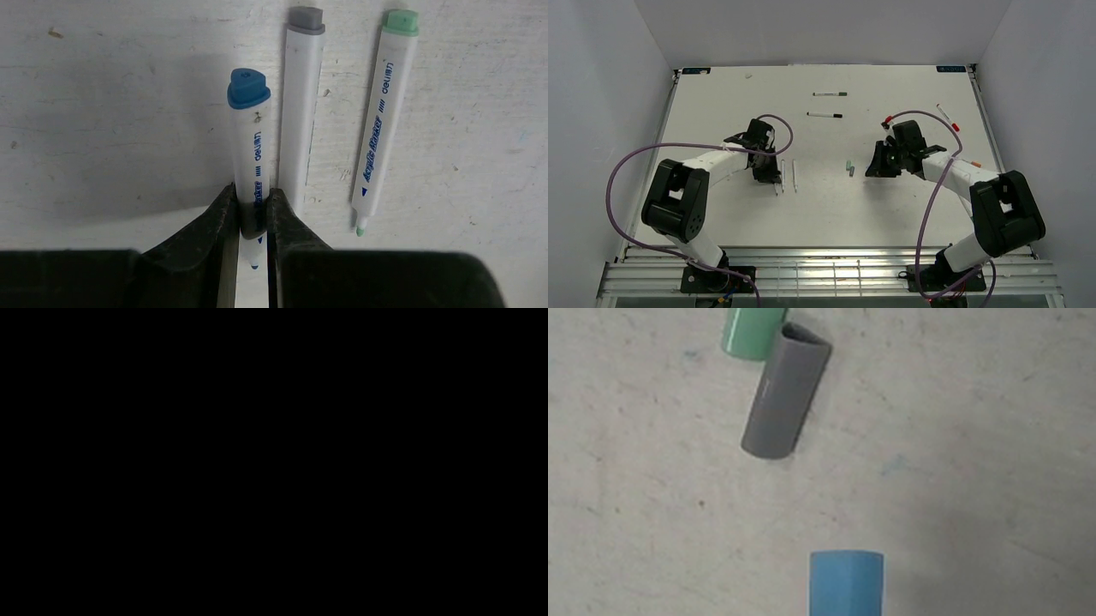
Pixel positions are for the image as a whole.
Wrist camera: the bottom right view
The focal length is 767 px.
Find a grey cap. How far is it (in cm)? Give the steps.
Location: (786, 394)
Endpoints: (759, 383), (811, 403)
Span in pixels = sqrt((811 - 759)^2 + (403 - 383)^2) = 56 px
Real span ≈ 1.3 cm
Depth = focal length * real span / span in pixels = 767 * 1.3 / 56 = 17.8 cm
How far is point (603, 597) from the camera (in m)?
0.239
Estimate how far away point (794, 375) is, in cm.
17.2
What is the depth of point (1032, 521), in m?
0.165
